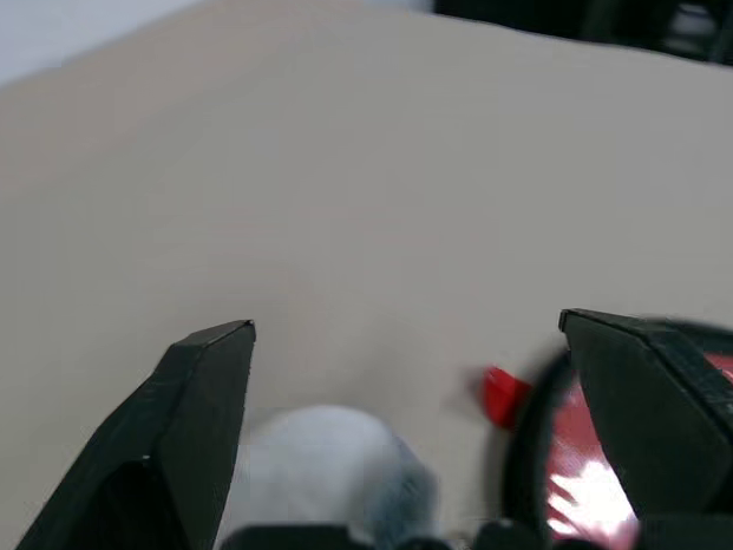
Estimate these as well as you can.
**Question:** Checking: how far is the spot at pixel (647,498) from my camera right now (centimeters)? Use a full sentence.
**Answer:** Relative to the camera, the spot at pixel (647,498) sits at a depth of 7.4 centimeters.

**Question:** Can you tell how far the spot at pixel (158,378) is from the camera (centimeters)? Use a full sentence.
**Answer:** The distance between the lens and the spot at pixel (158,378) is 7.1 centimeters.

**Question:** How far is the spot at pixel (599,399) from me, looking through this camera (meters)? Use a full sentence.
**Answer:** Relative to the camera, the spot at pixel (599,399) sits at a depth of 0.090 meters.

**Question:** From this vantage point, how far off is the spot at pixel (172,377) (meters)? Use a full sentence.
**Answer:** In this image, the depth of the spot at pixel (172,377) is roughly 0.071 meters.

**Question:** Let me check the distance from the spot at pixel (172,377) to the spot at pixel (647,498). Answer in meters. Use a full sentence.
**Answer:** The distance separating the spot at pixel (172,377) and the spot at pixel (647,498) is roughly 0.078 meters.

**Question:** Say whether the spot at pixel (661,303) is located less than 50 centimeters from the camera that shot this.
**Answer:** yes

